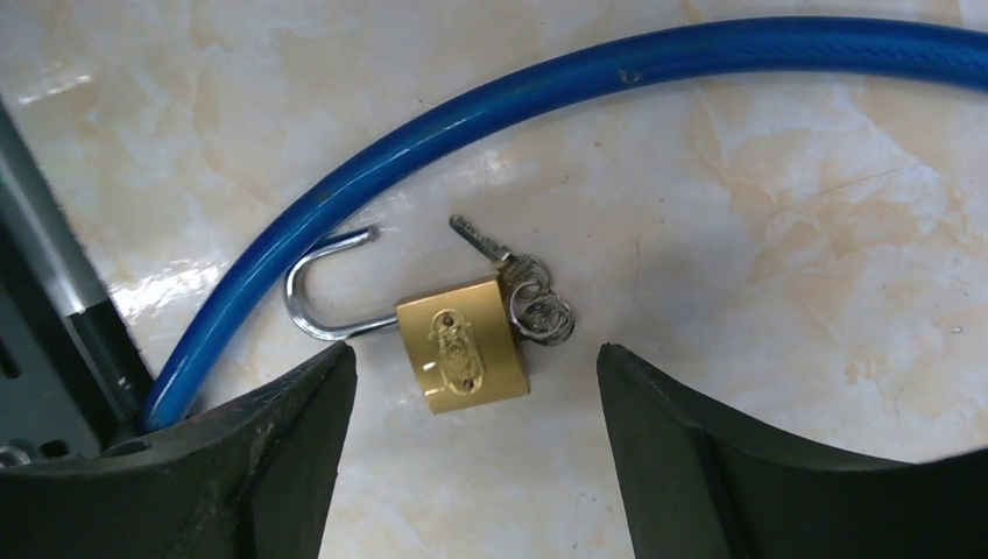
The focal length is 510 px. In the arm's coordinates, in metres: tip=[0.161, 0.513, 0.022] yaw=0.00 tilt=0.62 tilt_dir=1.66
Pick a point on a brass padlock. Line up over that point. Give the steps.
Brass padlock: pixel (451, 320)
Spot straight below the gripper: (481, 352)
Error right in the image ~ -0.008 m
Error up in the image ~ 0.010 m
Image right, in the arm's axes = (cos(yaw), sin(yaw)) = (cos(0.00), sin(0.00)) = (1.000, 0.000)
Image up, in the arm's axes = (-sin(yaw), cos(yaw)) = (0.000, 1.000)
Move = error right * image right + error up * image up = -0.008 * (1.000, 0.000) + 0.010 * (0.000, 1.000) = (-0.008, 0.010) m
Goal = tip + move = (0.161, 0.513) + (-0.008, 0.010) = (0.153, 0.523) m
Length of the move = sqrt((-0.008)**2 + 0.010**2) = 0.013 m
Lined up already (within 0.02 m)? 0.013 < 0.02, so yes
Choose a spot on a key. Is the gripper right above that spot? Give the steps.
Key: pixel (523, 268)
Spot straight below the gripper: (481, 352)
Error right in the image ~ 0.012 m
Error up in the image ~ 0.025 m
Image right, in the arm's axes = (cos(yaw), sin(yaw)) = (cos(0.00), sin(0.00)) = (1.000, 0.000)
Image up, in the arm's axes = (-sin(yaw), cos(yaw)) = (0.000, 1.000)
Move = error right * image right + error up * image up = 0.012 * (1.000, 0.000) + 0.025 * (0.000, 1.000) = (0.012, 0.025) m
Goal = tip + move = (0.161, 0.513) + (0.012, 0.025) = (0.173, 0.538) m
Length of the move = sqrt(0.012**2 + 0.025**2) = 0.028 m
Lined up (within 0.02 m)? 0.028 >= 0.02, so no
